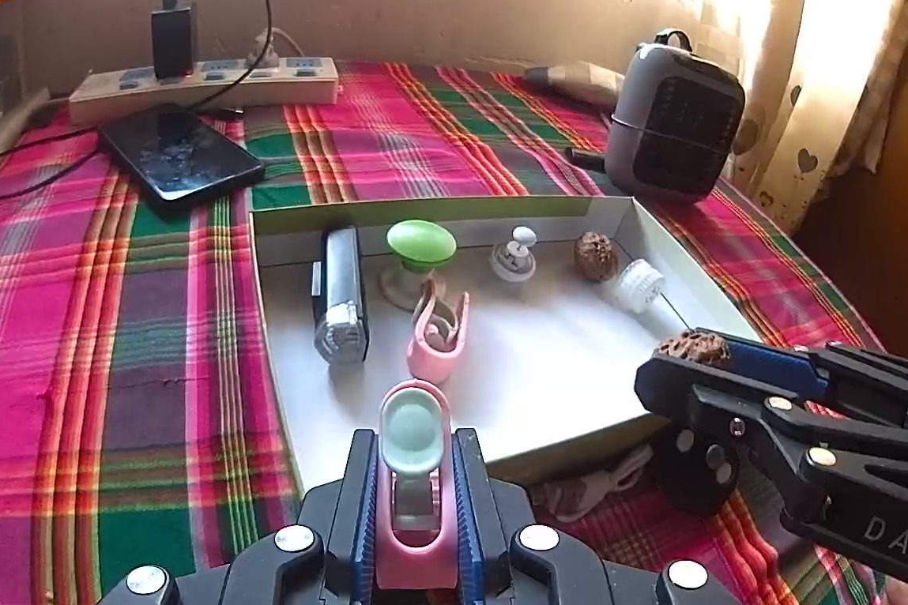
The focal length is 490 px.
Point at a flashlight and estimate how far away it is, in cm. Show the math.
Position in the image: (340, 298)
Edge pixels: (312, 300), (364, 294)
Span in pixels = √((364 - 312)² + (300 - 294)²) = 52 px
Real span ≈ 2.3 cm
Depth = focal length · real span / span in pixels = 490 · 2.3 / 52 = 21.7 cm
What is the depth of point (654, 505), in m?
0.181
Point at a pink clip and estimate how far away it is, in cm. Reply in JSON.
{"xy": [414, 495], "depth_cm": 10.6}
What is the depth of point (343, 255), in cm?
21.5
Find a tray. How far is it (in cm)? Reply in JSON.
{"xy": [580, 215], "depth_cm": 28.9}
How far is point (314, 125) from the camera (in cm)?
36.7
